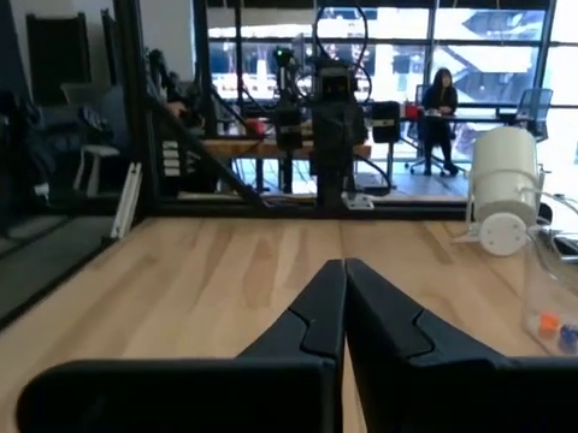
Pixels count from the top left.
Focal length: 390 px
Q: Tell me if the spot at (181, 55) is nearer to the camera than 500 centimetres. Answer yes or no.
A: yes
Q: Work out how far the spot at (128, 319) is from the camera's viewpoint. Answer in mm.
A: Roughly 446 millimetres from the viewpoint.
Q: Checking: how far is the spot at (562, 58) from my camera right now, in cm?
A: The depth is 382.0 centimetres.
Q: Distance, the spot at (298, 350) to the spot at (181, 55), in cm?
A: 309.5 centimetres or so.
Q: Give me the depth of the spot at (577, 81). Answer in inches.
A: About 150.1 inches from the camera.
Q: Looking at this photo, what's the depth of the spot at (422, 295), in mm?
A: It's 486 millimetres away.
